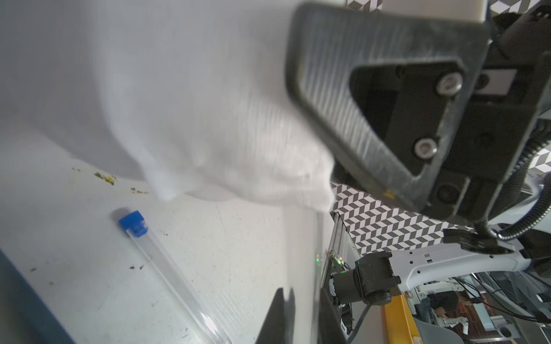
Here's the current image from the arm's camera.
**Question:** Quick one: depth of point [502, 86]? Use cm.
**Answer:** Approximately 7.8 centimeters.

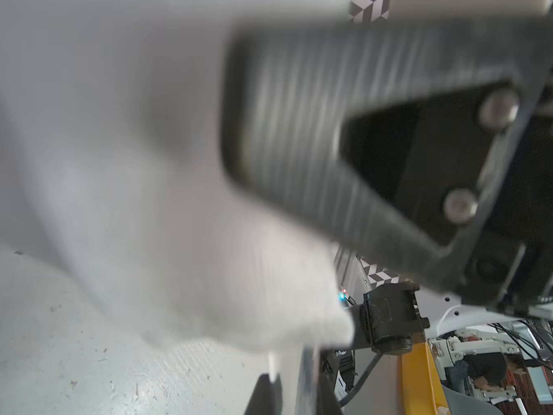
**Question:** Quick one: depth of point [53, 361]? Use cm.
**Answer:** Approximately 14.9 centimeters.

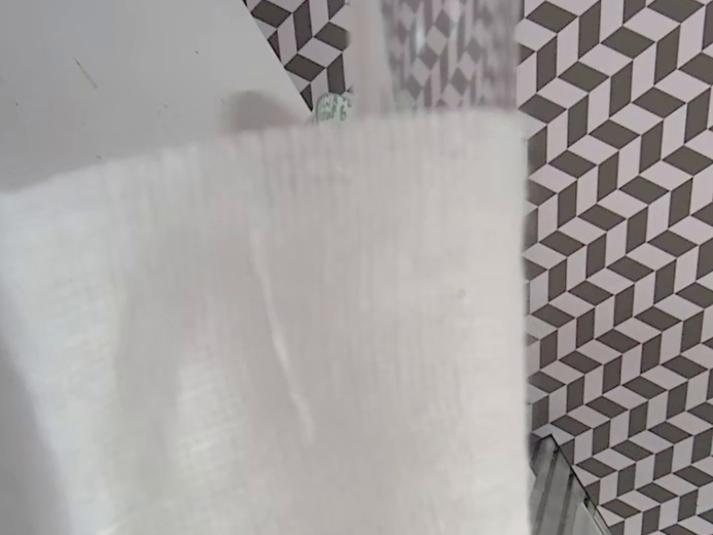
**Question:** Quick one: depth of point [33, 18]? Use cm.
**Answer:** Approximately 38.7 centimeters.

